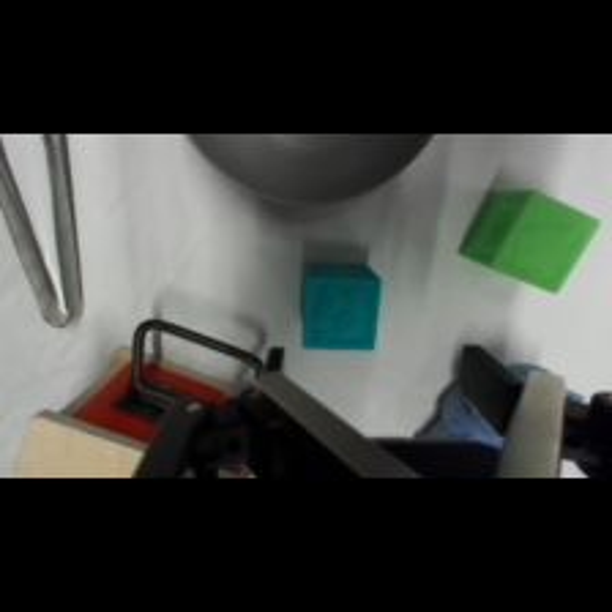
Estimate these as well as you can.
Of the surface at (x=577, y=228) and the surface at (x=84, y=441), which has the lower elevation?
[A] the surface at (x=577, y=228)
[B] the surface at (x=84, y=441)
A

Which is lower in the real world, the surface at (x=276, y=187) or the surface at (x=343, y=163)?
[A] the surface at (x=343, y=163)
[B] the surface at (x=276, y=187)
A

